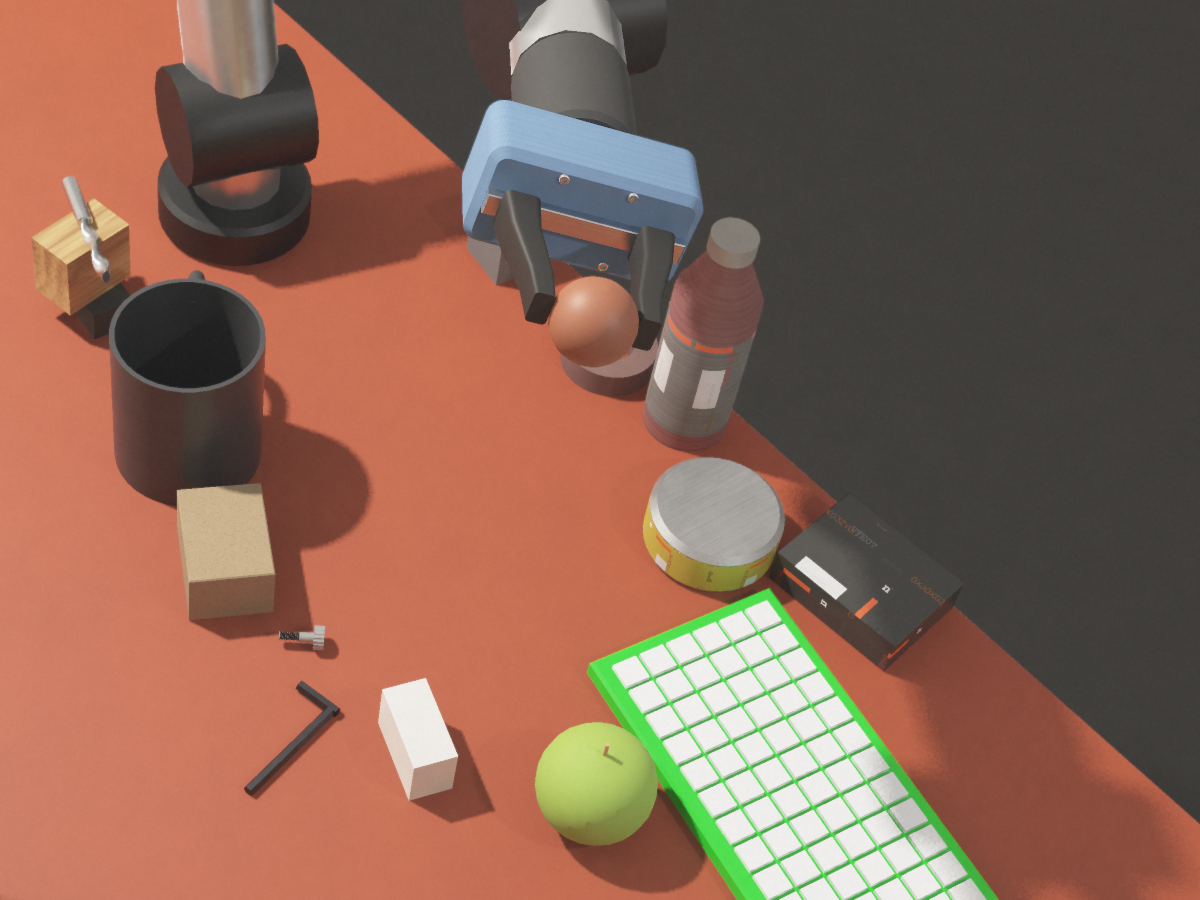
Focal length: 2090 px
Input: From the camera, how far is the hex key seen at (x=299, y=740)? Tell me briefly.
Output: It's 1.18 m away.
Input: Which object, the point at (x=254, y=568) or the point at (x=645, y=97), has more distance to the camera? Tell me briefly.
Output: The point at (x=645, y=97).
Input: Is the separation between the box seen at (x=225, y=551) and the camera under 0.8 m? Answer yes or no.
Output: no
